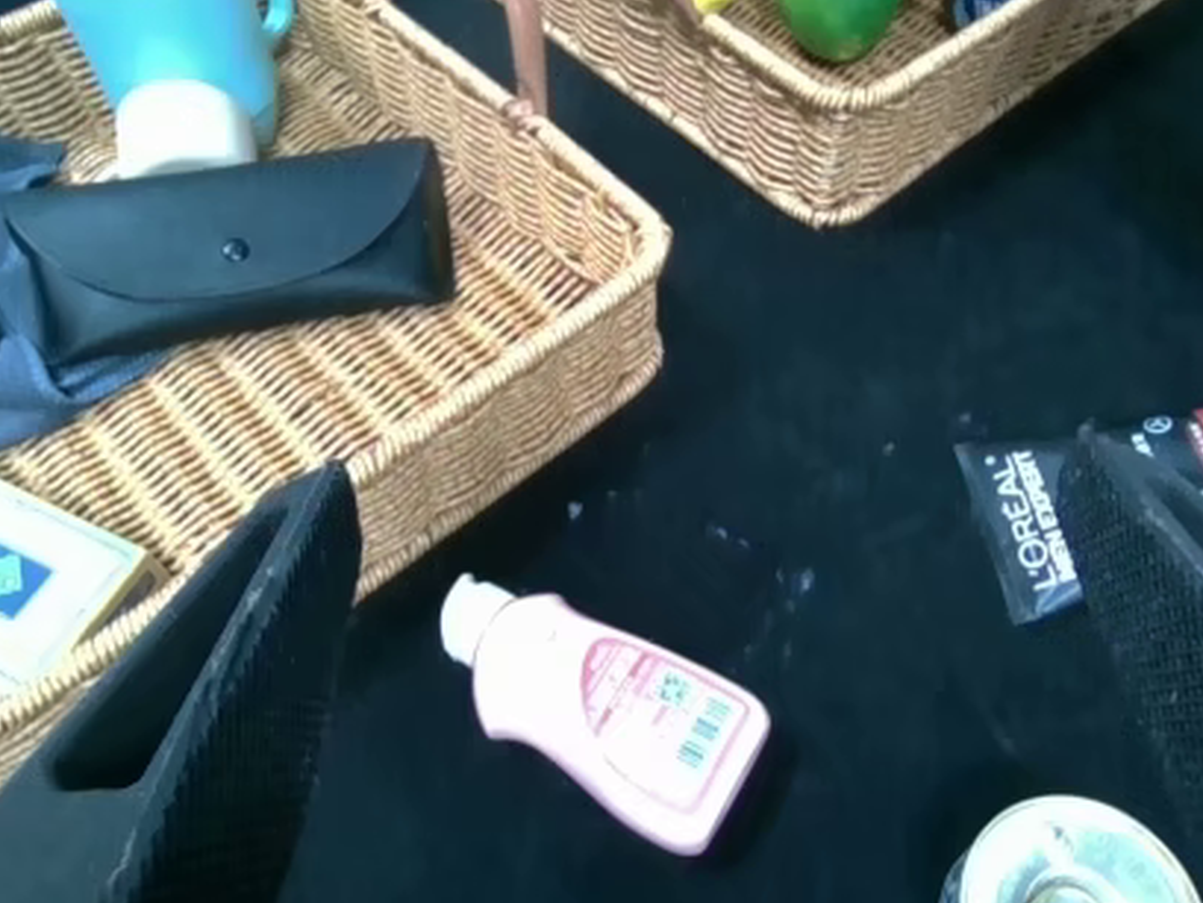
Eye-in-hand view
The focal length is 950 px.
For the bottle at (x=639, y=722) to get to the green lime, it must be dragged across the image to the right.
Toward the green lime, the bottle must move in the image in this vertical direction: up.
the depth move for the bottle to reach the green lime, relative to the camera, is farther
